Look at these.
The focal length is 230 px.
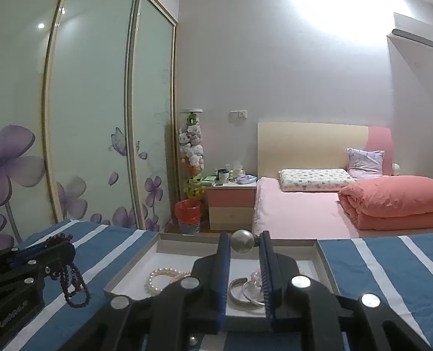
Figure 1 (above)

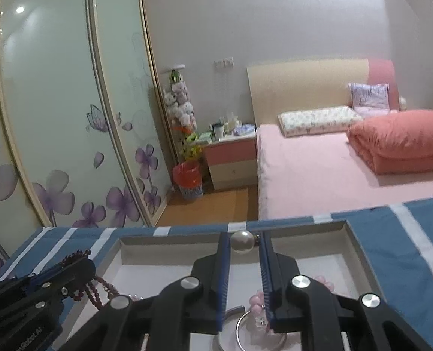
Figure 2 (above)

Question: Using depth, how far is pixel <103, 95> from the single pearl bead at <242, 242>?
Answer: About 156cm apart.

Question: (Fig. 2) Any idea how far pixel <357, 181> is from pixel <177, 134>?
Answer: I'd say 167cm.

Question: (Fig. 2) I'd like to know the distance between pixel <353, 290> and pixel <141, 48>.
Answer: That's roughly 225cm.

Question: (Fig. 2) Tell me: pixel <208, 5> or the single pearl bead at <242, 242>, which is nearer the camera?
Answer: The single pearl bead at <242, 242> sits closer.

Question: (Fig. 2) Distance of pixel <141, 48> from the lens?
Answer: Close to 182cm.

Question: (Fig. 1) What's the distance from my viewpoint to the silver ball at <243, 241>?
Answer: It's roughly 12cm from the lens.

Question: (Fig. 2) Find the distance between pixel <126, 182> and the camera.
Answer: I'd estimate 156cm.

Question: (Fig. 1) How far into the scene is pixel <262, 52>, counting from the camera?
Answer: The camera is 211cm from pixel <262, 52>.

